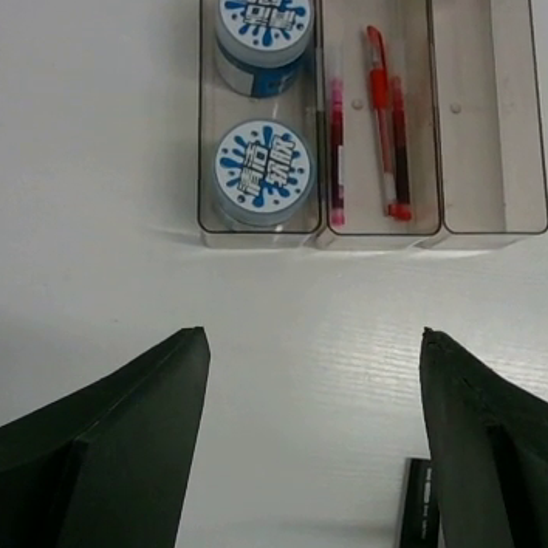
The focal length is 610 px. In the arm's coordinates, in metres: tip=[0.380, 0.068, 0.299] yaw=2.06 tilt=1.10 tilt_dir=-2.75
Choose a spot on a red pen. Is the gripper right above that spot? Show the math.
Red pen: pixel (376, 45)
Where the gripper would land: (251, 380)
Offset right in the image ≈ 0.091 m
Offset up in the image ≈ 0.255 m
Image right, in the arm's axes = (cos(yaw), sin(yaw)) = (cos(2.06), sin(2.06)) = (-0.470, 0.883)
Image up, in the arm's axes = (-sin(yaw), cos(yaw)) = (-0.883, -0.470)
Move = offset right × image right + offset up × image up = 0.091 × (-0.470, 0.883) + 0.255 × (-0.883, -0.470) = (-0.268, -0.039) m
Target = tip + move = (0.380, 0.068) + (-0.268, -0.039) = (0.112, 0.029) m
Distance to move = √((-0.268)² + (-0.039)²) = 0.271 m
Lined up (within 0.02 m)? 0.271 ≥ 0.02, so no
